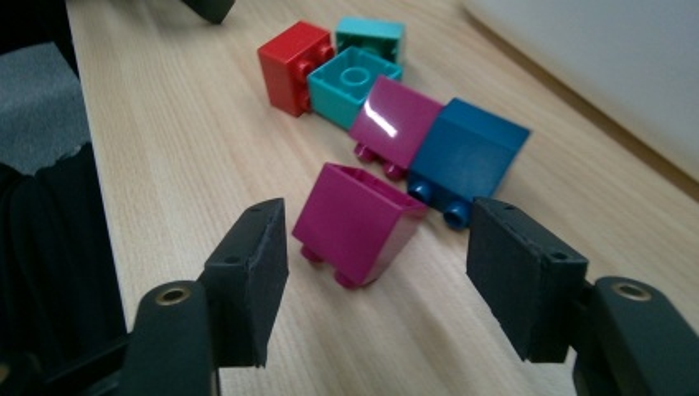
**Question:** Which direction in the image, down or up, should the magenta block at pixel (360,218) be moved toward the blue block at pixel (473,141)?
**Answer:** up

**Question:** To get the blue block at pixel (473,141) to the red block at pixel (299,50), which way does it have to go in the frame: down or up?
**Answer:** up

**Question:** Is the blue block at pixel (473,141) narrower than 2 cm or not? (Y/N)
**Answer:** N.

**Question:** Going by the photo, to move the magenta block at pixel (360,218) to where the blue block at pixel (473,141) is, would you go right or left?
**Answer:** right

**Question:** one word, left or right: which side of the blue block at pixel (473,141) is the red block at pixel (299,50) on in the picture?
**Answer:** left

